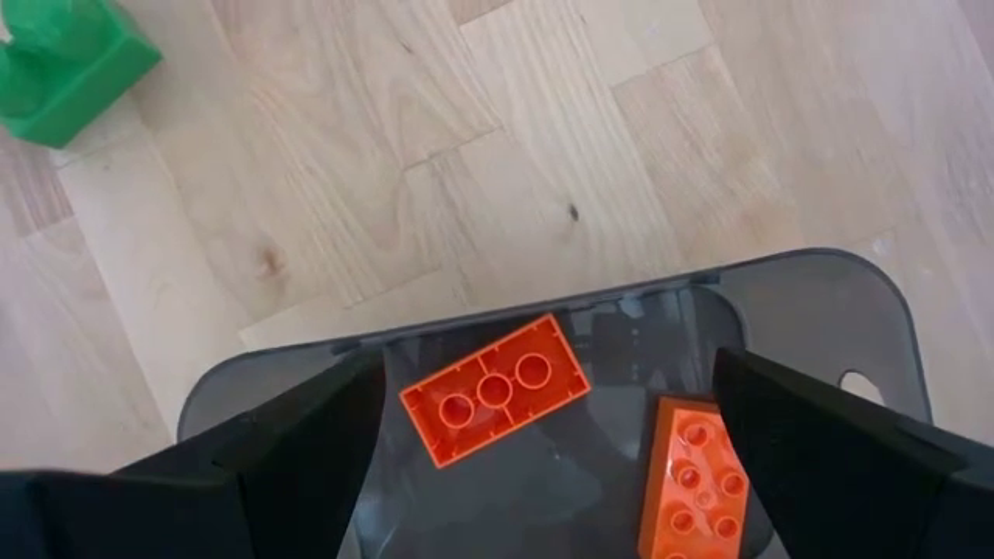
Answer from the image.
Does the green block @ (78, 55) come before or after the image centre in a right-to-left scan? after
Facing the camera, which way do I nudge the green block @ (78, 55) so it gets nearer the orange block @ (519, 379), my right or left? left
